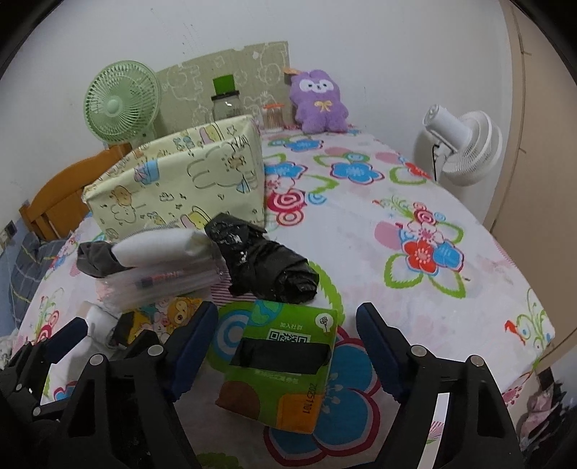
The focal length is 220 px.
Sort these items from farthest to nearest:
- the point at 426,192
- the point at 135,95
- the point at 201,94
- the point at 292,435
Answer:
the point at 201,94 → the point at 135,95 → the point at 426,192 → the point at 292,435

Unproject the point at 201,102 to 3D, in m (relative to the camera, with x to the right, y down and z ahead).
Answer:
(-0.256, -0.432, 0.526)

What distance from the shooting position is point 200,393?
4.39 inches

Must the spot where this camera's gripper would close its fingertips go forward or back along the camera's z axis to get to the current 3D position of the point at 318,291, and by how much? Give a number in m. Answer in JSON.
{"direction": "forward", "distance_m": 0.034}

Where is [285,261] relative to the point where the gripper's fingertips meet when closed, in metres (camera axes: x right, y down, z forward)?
(-0.002, -0.027, 0.019)

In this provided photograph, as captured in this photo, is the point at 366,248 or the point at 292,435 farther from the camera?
the point at 366,248

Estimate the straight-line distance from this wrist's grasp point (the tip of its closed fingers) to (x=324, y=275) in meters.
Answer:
0.055

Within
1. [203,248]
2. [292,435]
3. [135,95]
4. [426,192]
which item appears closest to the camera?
[292,435]

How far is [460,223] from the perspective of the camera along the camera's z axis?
19.8cm

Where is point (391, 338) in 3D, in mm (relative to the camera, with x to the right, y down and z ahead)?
(43, 38, 79)

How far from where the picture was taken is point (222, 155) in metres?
0.167

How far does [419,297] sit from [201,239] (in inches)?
6.56

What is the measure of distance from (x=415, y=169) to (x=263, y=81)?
0.493m

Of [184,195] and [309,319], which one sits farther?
[184,195]

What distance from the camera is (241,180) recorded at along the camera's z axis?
0.185 m

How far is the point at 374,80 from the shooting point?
1.684ft

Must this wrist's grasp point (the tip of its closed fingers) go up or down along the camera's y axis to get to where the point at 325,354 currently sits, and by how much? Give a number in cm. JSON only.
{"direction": "down", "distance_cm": 1.8}

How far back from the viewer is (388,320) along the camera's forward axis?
0.135 m

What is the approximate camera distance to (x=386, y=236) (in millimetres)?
197

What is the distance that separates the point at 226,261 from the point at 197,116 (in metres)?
0.605

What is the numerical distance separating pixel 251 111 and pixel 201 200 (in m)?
0.525

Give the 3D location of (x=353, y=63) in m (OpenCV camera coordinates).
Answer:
(0.201, -0.557, 0.478)

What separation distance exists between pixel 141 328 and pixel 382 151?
45.0 centimetres

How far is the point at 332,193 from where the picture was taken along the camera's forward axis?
26.4 cm

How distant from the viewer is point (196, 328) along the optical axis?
3.40 inches

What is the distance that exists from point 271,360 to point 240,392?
0.078ft
